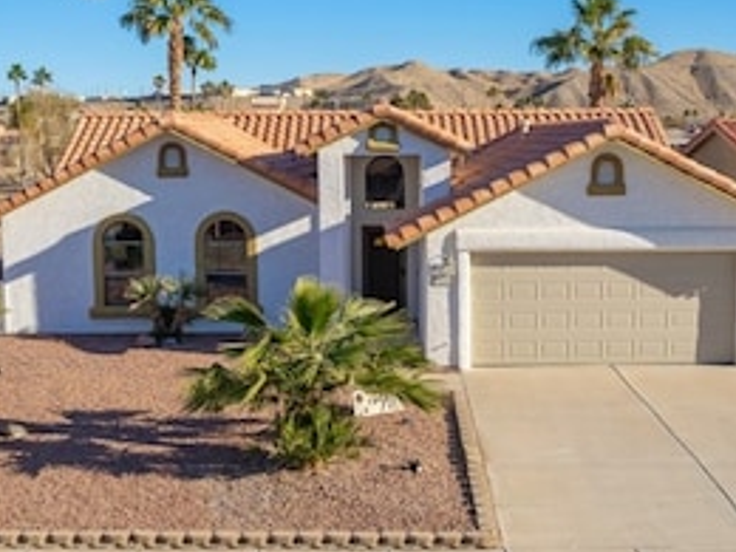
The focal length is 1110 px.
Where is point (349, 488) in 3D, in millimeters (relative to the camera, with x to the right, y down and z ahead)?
(-202, 2356, 12363)

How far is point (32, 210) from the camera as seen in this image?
2238 cm

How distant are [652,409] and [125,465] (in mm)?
7611

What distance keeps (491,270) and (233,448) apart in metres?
6.71

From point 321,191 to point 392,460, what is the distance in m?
9.35

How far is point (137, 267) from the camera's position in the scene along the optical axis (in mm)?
22568

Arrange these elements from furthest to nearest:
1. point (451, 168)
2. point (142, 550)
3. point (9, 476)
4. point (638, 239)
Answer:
point (451, 168) > point (638, 239) > point (9, 476) > point (142, 550)

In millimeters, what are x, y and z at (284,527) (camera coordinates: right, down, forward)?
(-843, 2549, 11284)

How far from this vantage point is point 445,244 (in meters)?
18.8

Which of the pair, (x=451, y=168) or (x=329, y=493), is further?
(x=451, y=168)

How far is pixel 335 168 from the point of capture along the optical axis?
21798 millimetres

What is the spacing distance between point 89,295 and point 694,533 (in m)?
14.6

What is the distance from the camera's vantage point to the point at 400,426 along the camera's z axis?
15.0 meters

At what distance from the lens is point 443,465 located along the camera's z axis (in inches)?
524

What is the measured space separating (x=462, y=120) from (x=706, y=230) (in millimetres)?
11304

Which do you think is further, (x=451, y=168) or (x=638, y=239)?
(x=451, y=168)

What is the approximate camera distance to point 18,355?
20285mm

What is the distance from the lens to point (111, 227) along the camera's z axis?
22517mm

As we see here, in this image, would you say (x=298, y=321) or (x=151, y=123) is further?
(x=151, y=123)

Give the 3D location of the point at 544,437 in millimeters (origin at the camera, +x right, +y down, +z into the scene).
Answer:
(2354, 2144, 14778)

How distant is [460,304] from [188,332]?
6087 millimetres

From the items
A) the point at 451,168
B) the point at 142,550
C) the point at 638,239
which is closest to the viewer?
the point at 142,550

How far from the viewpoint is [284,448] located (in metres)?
12.8
